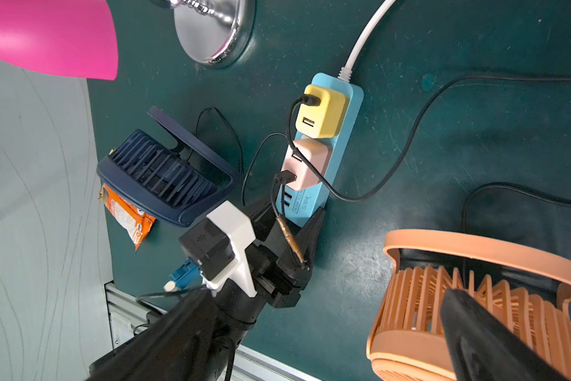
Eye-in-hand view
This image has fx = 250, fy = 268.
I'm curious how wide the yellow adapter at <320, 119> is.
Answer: 46 millimetres
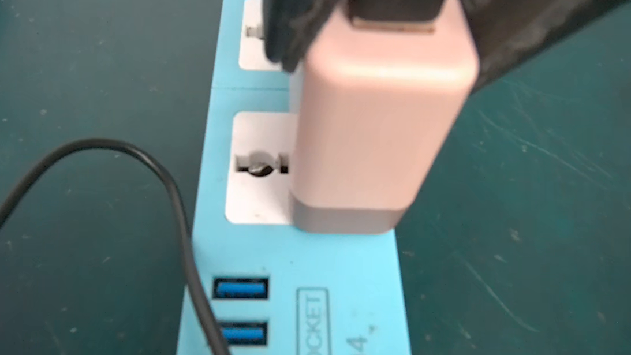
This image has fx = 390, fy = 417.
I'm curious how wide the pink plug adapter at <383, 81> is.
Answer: 27 millimetres
